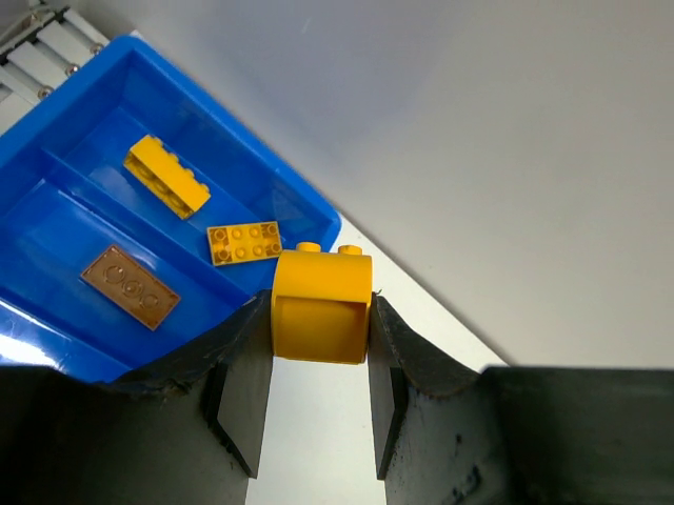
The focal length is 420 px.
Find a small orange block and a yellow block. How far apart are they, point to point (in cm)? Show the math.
Small orange block: at (256, 241), depth ≈ 35.8 cm
Yellow block: at (158, 168), depth ≈ 30.8 cm
Gap in the image plane ≈ 8.3 cm
Depth gap = 35.8 - 30.8 = 5.0 cm
Total distance = √(gap in the image plane² + depth gap²) = √(8.3² + 5.0²) = 9.7 cm
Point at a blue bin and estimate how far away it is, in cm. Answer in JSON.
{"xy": [71, 200], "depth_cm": 29.7}
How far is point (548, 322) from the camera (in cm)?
43.1
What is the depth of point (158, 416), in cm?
5.0
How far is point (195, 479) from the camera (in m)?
0.069
